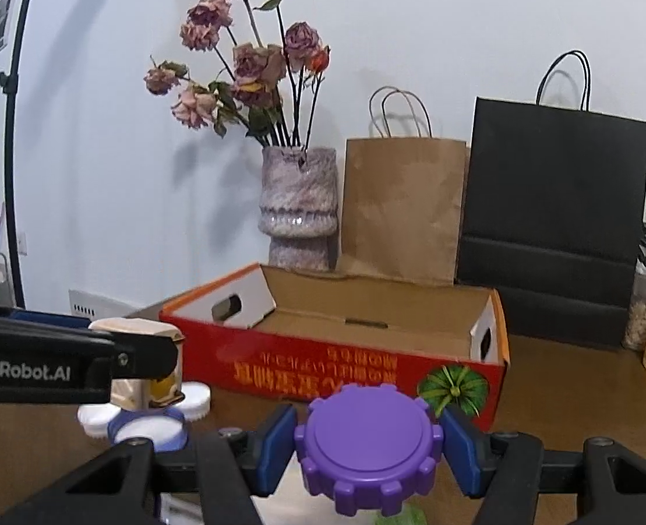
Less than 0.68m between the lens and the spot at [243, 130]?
No.
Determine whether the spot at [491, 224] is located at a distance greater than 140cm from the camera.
No.
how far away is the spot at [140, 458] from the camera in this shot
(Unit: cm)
7.8
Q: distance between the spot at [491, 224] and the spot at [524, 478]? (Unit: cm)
54.2
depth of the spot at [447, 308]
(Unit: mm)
541
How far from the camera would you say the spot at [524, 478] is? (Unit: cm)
6.8
